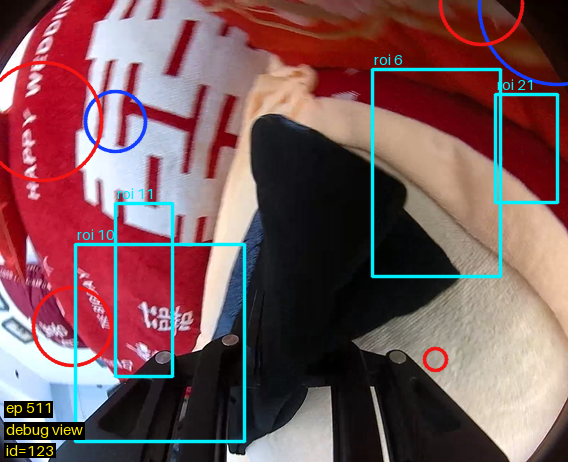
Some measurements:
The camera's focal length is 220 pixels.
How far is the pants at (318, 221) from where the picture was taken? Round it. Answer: 9 centimetres.
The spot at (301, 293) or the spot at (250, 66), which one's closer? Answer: The spot at (301, 293).
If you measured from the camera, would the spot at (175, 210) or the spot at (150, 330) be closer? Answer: The spot at (175, 210).
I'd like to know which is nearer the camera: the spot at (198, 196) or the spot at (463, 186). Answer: The spot at (463, 186).
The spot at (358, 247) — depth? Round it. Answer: 9 centimetres.
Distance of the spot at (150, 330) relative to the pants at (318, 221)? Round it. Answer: 61 centimetres.
